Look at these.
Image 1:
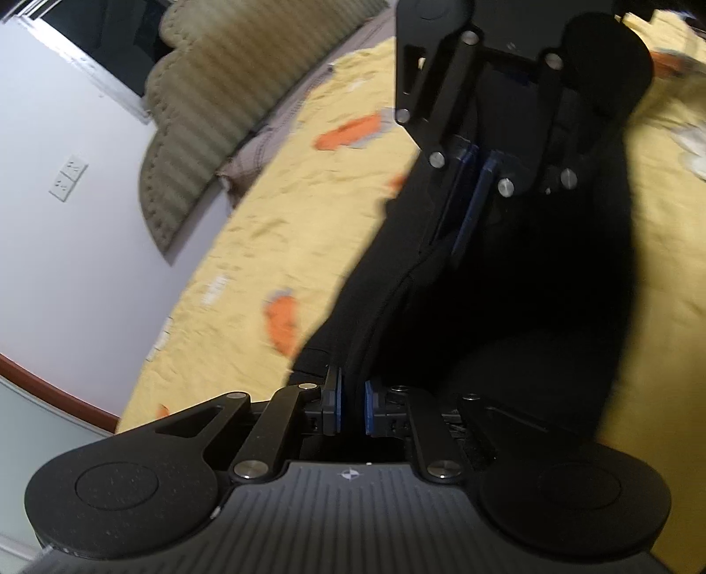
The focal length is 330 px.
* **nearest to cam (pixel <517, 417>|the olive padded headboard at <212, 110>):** Pixel <517, 417>
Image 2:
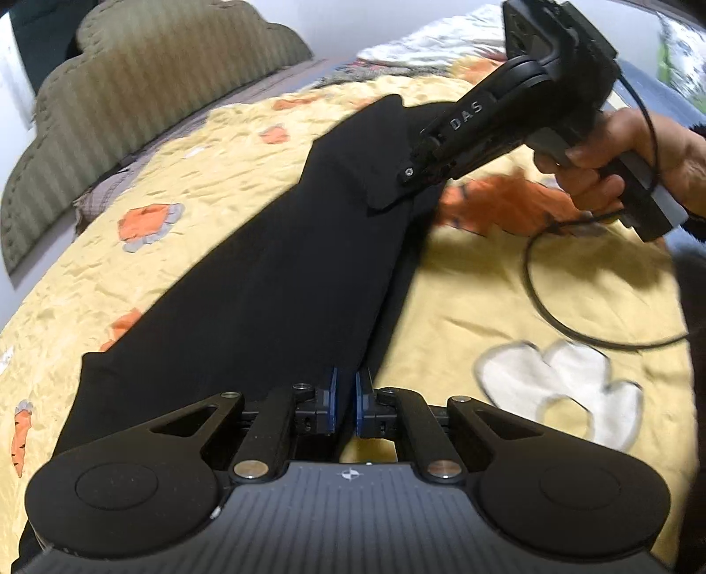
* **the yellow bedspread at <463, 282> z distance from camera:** 204 millimetres
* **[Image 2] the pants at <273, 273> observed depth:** 223 millimetres
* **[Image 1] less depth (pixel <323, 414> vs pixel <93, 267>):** Pixel <323, 414>
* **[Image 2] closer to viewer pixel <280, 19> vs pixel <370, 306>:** Pixel <370, 306>
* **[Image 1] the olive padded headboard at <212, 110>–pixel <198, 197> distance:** 384 millimetres
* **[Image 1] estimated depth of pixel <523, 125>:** 105 millimetres
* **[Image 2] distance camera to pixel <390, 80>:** 672 millimetres
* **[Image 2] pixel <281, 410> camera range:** 86 millimetres
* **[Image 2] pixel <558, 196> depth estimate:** 241 millimetres
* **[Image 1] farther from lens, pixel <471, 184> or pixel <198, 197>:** Pixel <198, 197>
